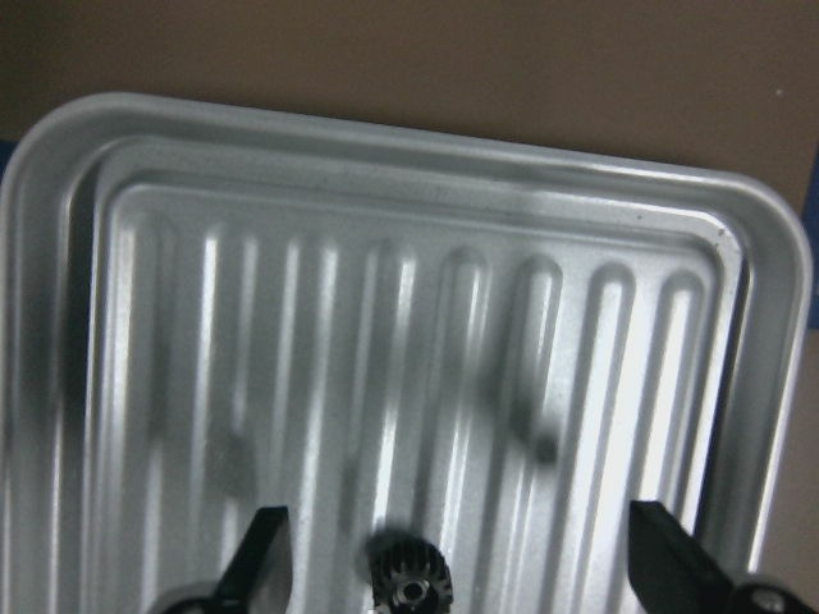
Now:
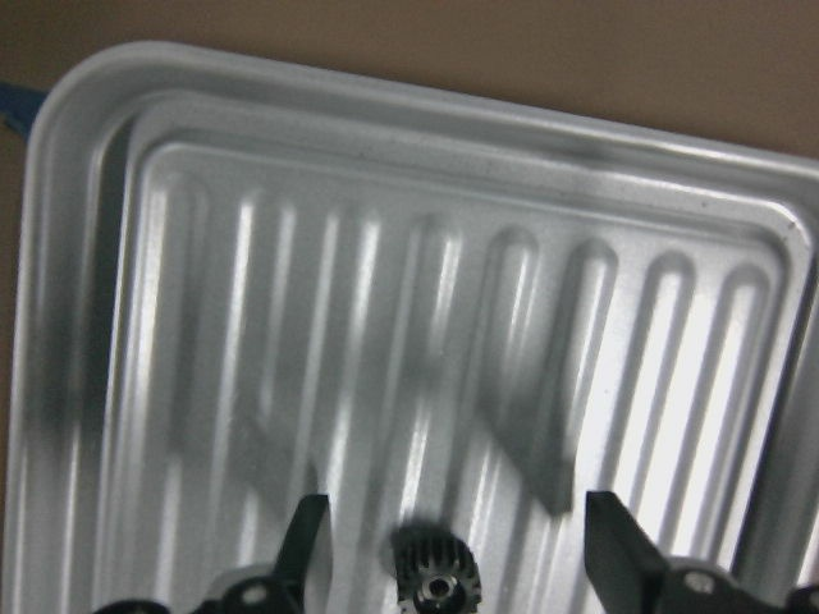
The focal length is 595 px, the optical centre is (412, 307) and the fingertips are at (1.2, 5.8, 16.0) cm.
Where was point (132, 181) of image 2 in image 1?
[101, 221]
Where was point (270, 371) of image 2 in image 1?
[241, 395]
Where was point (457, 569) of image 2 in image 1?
[428, 572]
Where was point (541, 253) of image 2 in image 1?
[491, 270]
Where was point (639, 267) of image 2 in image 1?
[582, 279]
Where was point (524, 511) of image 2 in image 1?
[489, 513]
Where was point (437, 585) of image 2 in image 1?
[410, 589]
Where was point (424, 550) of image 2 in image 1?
[396, 557]
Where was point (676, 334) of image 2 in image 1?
[621, 339]
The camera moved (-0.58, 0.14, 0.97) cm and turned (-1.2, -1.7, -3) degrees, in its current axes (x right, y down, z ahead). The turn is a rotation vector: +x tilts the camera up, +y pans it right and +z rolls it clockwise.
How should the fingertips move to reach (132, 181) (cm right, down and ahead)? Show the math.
Same point in image 1: (101, 221)
Lens distortion: small
Without the rotation = (101, 221) rotated by (1.2, 1.7, 3) degrees = (127, 194)
Disparity in y = 194 - 181 = 13 px
Pixels from centre = 194 - 307 = -113 px
Depth = (focal length * move down - pixels from centre * move ahead) / disparity = (595 * 0.14 - (-113) * 0.97) / 13 = (83.3 - (-109.61)) / 13 = 192.91 / 13 = 14.8 cm
Right of the camera = (x - centre x) * depth / focal length = (132 - 412) * 14.8 / 595 = -7.0 cm
Down from the camera = (y - centre y) * depth / focal length = (181 - 307) * 14.8 / 595 = -3.1 cm
Offset = (right, down, depth) - fingertips = (-7.0, -3.1, 14.8) - (1.2, 5.8, 16.0) = (-8.2, -8.9, -1.2) cm
Would closing now pinch that exact spot? no
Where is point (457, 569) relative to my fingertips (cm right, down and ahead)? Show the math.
Same point in image 1: (428, 572)
Lens distortion: small
Without the rotation = (428, 572) rotated by (1.2, 1.7, 3) degrees = (432, 558)
Disparity in x = 432 - 457 = -25 px
Pixels from centre = 432 - 412 = 20 px
Depth = (focal length * move right - pixels from centre * move ahead) / disparity = (595 * (-0.58) - 20 * 0.97) / (-25) = (-345.1 - 19.4) / (-25) = -364.5 / (-25) = 14.6 cm
Right of the camera = (x - centre x) * depth / focal length = (457 - 412) * 14.6 / 595 = 1.1 cm
Down from the camera = (y - centre y) * depth / focal length = (569 - 307) * 14.6 / 595 = 6.4 cm
Offset = (right, down, depth) - fingertips = (1.1, 6.4, 14.6) - (1.2, 5.8, 16.0) = (-0.1, 0.6, -1.4) cm
Would closing now pinch that exact spot? yes
